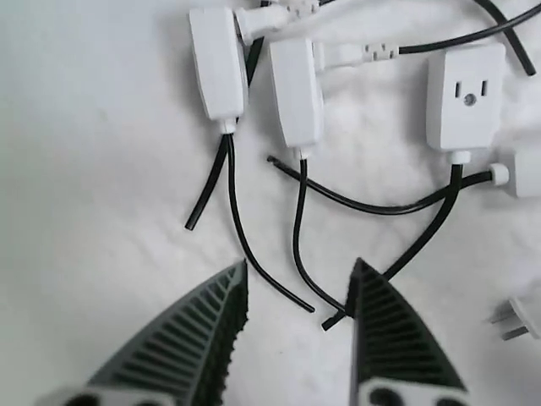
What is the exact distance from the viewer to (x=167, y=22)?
0.652ft

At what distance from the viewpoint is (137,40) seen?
0.202m

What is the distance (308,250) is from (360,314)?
0.419 feet

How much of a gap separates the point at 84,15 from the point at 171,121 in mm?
68

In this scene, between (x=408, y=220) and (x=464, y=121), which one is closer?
(x=464, y=121)

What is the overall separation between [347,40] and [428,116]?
0.057 m

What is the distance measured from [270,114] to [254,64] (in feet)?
0.088

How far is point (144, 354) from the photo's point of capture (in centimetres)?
8.6

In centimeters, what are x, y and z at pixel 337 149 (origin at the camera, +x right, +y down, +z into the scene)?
(3.7, -3.0, 21.1)

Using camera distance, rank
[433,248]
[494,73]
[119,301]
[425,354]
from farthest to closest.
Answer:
[119,301], [433,248], [494,73], [425,354]

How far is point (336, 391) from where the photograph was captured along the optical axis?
10.04 inches

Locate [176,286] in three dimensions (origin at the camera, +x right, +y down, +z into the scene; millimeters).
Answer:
(-60, 52, 241)

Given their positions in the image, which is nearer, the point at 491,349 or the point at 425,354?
the point at 425,354

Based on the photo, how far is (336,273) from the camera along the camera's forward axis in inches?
9.13

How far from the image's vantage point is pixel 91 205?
0.751 ft

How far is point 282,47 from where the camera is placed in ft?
0.564

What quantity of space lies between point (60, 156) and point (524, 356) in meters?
0.308

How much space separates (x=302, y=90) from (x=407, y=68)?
0.206 feet

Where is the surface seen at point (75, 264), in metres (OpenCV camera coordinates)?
(-0.123, 0.038, 0.241)

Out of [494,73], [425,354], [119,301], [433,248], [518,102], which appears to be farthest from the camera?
[119,301]

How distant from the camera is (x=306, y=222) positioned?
0.224 m

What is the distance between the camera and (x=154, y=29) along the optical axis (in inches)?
7.88

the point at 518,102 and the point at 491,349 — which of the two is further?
the point at 491,349
